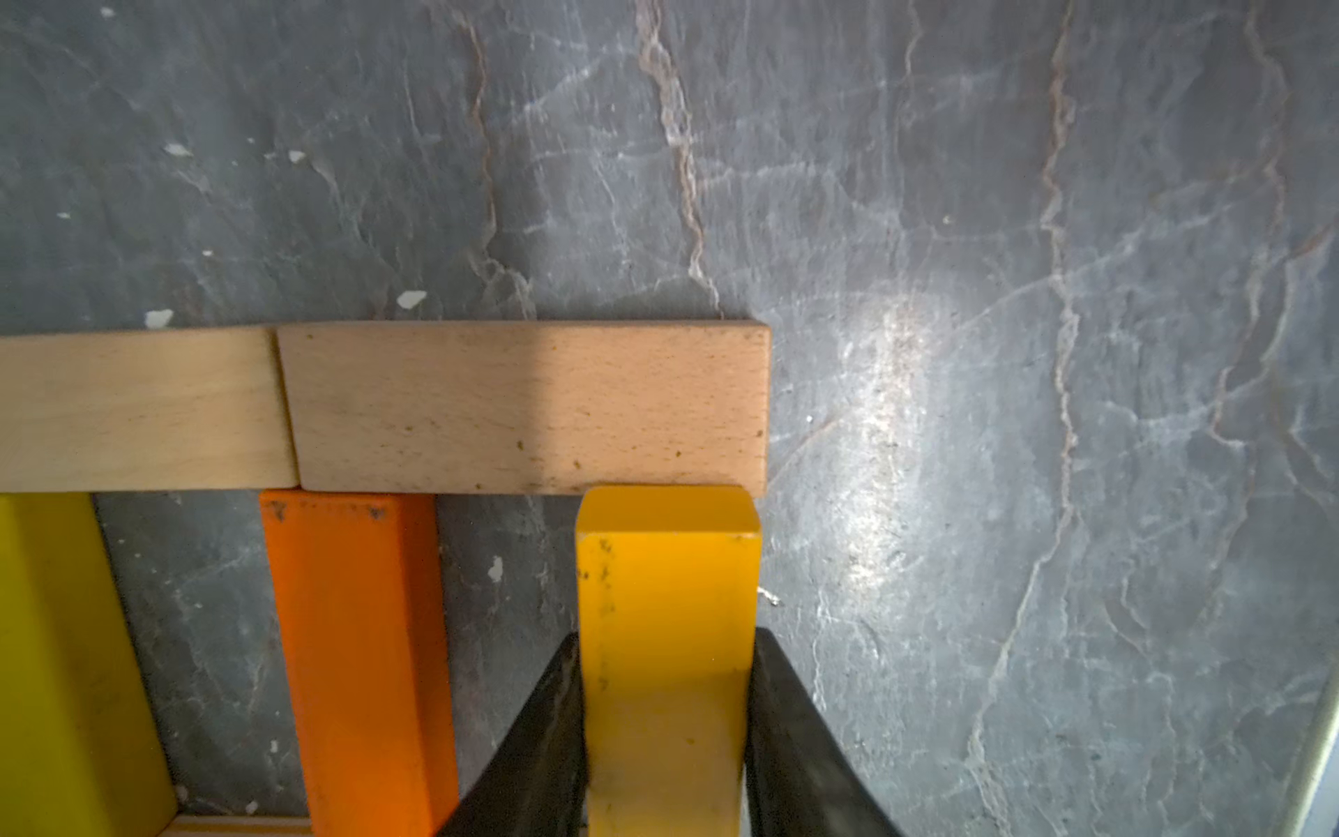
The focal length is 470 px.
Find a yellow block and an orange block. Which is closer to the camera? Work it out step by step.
Yellow block: at (667, 542), depth ≈ 7.4 cm
Orange block: at (356, 568), depth ≈ 9.4 cm
Compare the depths: 7.4 < 9.4
Answer: yellow block
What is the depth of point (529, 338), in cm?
8.3
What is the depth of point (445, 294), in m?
0.096
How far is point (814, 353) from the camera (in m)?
0.095
